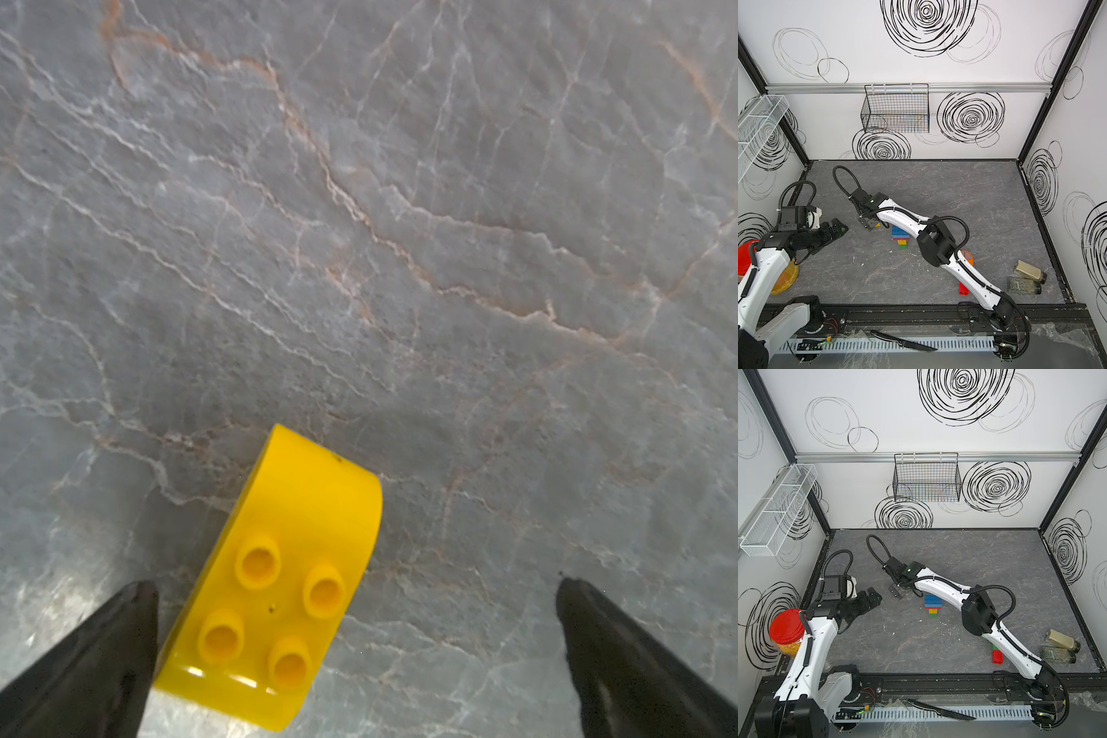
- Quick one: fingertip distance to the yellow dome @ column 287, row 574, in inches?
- 0.7 inches
